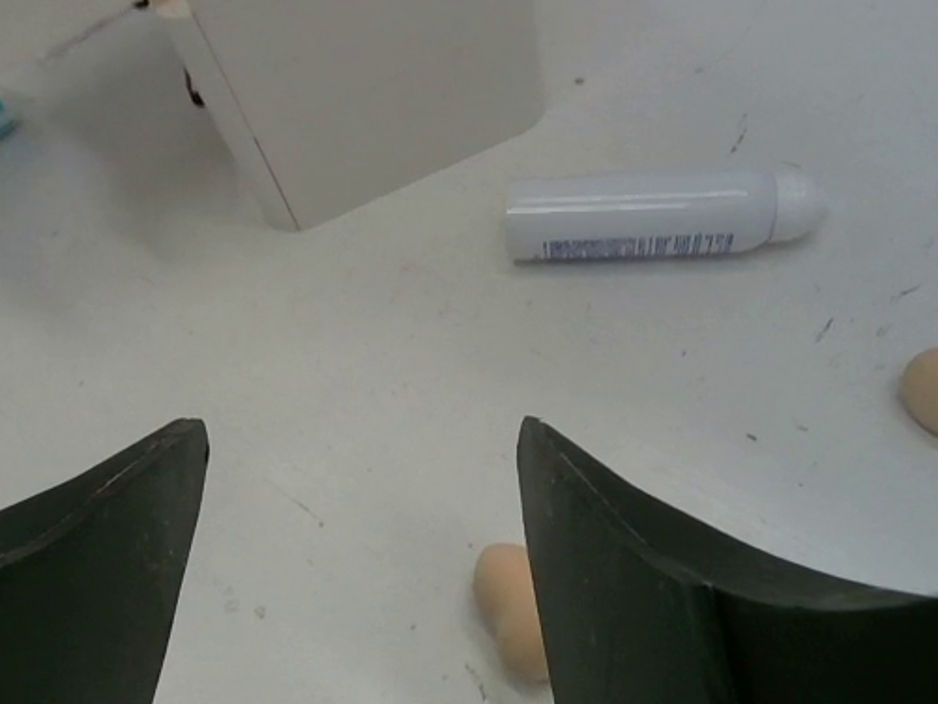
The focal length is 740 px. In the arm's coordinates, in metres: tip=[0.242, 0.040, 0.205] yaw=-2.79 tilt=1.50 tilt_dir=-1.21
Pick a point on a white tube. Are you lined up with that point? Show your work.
White tube: at (701, 214)
Where the gripper would land if lowered vertically: (473, 659)
Error right in the image: about 0.128 m
Error up in the image: about 0.192 m
Image right, in the arm's axes = (cos(yaw), sin(yaw)) = (cos(-2.79), sin(-2.79)) = (-0.939, -0.344)
Image up, in the arm's axes = (-sin(yaw), cos(yaw)) = (0.344, -0.939)
Move = error right * image right + error up * image up = 0.128 * (-0.939, -0.344) + 0.192 * (0.344, -0.939) = (-0.054, -0.224) m
Goal = tip + move = (0.242, 0.040) + (-0.054, -0.224) = (0.188, -0.184) m
Distance to move = sqrt((-0.054)^2 + (-0.224)^2) = 0.230 m
Lined up (within 0.02 m)? 0.230 >= 0.02, so no
